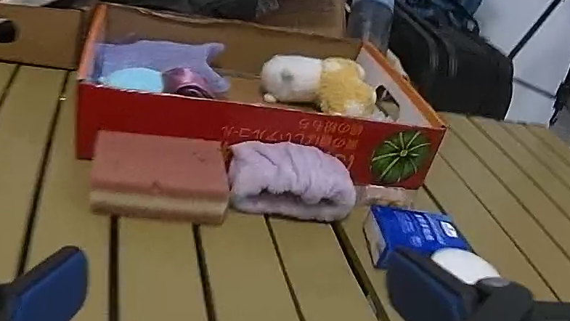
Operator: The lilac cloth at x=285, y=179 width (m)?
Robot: 0.059 m.
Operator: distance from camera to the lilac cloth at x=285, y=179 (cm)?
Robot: 40.8 cm.
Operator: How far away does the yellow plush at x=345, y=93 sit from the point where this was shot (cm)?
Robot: 57.3 cm.
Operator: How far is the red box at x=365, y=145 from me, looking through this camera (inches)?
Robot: 18.5 in.
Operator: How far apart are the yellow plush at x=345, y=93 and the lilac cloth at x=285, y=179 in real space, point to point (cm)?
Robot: 19.7 cm.
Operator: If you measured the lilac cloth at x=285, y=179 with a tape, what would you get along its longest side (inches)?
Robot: 3.9 in.
